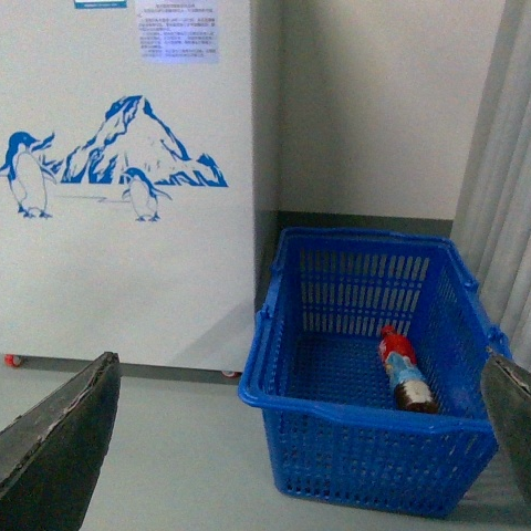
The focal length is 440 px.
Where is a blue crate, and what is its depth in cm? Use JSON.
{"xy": [351, 464], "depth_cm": 58.5}
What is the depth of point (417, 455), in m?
0.548
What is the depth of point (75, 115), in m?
0.574
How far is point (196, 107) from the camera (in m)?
0.559
